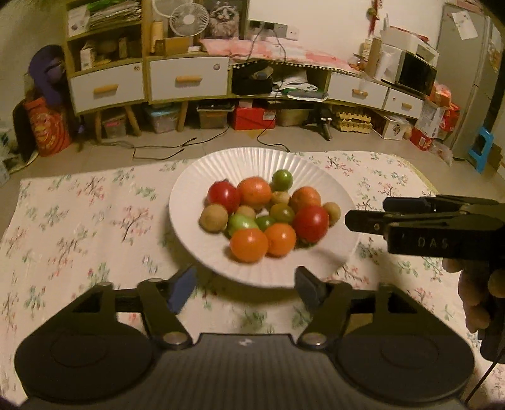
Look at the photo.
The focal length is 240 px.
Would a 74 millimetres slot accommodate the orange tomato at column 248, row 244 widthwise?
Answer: Yes
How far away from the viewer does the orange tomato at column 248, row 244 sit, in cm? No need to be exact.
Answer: 20 centimetres or so.
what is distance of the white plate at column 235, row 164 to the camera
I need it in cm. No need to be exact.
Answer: 31 centimetres, roughly.
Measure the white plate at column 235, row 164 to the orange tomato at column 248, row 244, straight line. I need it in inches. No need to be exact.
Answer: My estimate is 6 inches.
